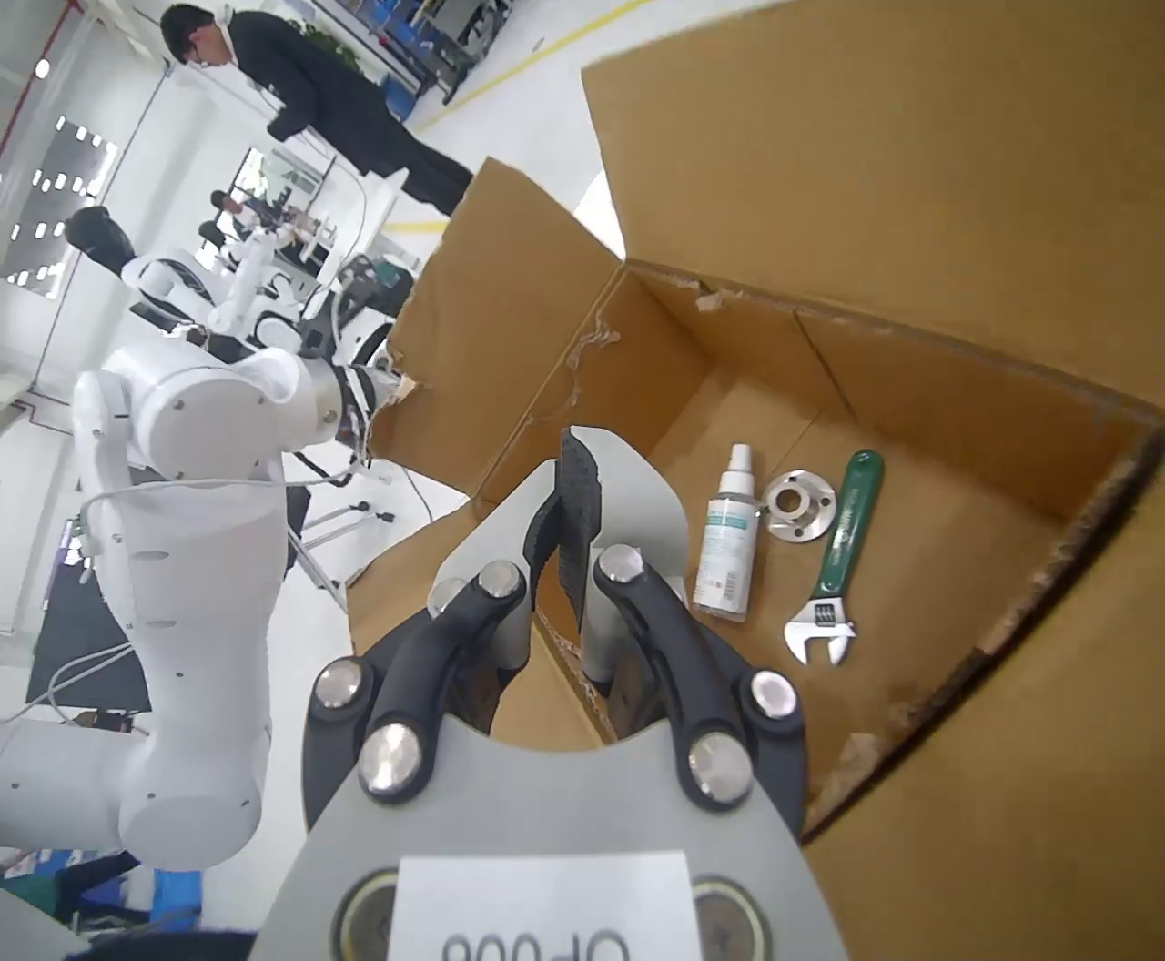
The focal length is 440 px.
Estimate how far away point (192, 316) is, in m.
1.493
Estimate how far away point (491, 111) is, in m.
3.267
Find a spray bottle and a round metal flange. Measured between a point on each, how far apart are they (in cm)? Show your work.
Spray bottle: pixel (734, 511), depth ≈ 32.8 cm
Round metal flange: pixel (798, 501), depth ≈ 33.0 cm
Gap in the image plane ≈ 5.2 cm
Depth gap = 33.0 - 32.8 = 0.2 cm
Distance = √(gap in the image plane² + depth gap²) = √(5.2² + 0.2²) = 5.2 cm
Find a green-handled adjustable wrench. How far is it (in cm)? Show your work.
Location: (823, 619)
Edges: (818, 638), (883, 468)
Apparent span = √((883 - 818)² + (638 - 468)²) = 182 px
Physical span ≈ 12.4 cm
Depth = focal length · physical span / apparent span = 440 · 12.4 / 182 = 30.0 cm
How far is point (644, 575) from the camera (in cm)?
8.6
